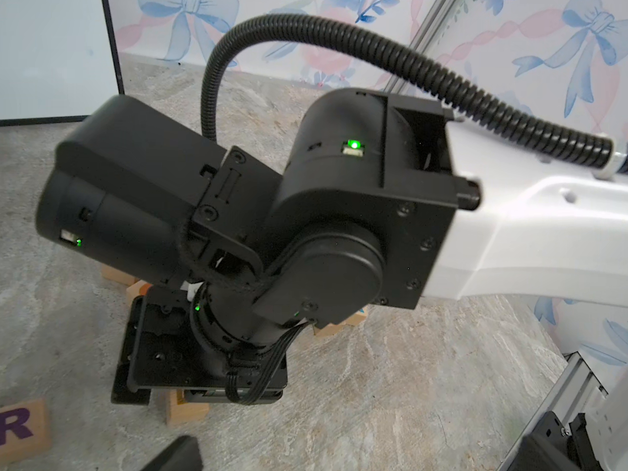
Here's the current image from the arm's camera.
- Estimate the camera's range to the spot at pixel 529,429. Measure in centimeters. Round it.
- around 45 centimeters
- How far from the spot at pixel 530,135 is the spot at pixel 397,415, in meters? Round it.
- around 0.37 meters
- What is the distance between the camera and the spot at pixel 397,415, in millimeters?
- around 385 millimeters
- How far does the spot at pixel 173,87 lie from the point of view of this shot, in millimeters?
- around 551 millimeters
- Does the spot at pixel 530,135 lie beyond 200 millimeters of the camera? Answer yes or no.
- no
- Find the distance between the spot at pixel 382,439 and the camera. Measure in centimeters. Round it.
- around 36 centimeters
